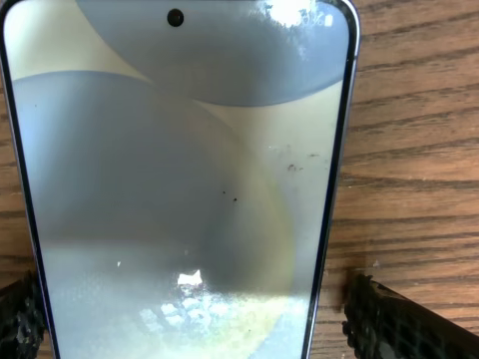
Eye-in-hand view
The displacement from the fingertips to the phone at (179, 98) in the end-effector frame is 4 millimetres to the left, 56 millimetres up and 4 millimetres forward.
